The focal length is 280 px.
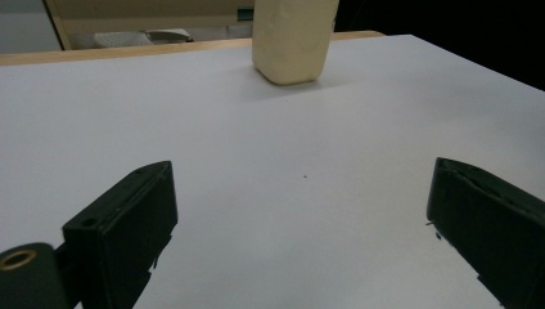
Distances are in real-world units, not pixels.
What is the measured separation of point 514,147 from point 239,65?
1.167ft

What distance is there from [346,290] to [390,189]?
10.5 centimetres

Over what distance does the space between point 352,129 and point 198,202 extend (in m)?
0.185

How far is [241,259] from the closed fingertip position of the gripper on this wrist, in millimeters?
94

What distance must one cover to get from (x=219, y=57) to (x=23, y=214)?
0.309 metres

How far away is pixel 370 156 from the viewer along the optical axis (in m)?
0.274

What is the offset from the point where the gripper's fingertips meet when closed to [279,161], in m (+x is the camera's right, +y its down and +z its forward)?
(-0.003, -0.001, 0.141)

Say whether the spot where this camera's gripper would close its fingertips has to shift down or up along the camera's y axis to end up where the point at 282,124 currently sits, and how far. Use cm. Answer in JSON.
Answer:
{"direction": "up", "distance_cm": 4.0}

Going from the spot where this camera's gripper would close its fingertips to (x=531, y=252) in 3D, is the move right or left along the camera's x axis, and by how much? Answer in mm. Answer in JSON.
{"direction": "right", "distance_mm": 46}

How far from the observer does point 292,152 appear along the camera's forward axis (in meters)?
0.267

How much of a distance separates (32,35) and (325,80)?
126.8cm

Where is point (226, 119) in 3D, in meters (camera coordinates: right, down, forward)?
(-0.049, -0.038, 0.298)

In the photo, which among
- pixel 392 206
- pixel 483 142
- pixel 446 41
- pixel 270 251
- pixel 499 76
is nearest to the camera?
pixel 270 251

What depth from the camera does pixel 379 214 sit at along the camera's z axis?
0.219m

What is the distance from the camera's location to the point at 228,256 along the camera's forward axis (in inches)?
7.07

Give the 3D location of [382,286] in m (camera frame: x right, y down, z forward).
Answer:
(0.069, 0.083, 0.175)

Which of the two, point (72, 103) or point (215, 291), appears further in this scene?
point (72, 103)

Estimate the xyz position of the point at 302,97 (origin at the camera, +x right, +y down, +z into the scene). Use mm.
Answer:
(38, -72, 350)

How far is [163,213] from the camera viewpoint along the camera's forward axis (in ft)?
0.261

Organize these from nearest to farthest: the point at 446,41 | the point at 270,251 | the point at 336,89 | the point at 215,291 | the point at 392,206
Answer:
1. the point at 215,291
2. the point at 270,251
3. the point at 392,206
4. the point at 336,89
5. the point at 446,41

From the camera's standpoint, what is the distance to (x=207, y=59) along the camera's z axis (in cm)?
40.8

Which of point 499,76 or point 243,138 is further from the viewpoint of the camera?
point 499,76

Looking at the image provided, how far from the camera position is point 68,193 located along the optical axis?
20.3cm

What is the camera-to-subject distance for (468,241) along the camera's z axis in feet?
0.249

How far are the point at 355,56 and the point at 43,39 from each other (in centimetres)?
125.6

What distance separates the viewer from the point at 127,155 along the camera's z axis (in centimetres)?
24.0

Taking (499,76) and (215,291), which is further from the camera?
(499,76)
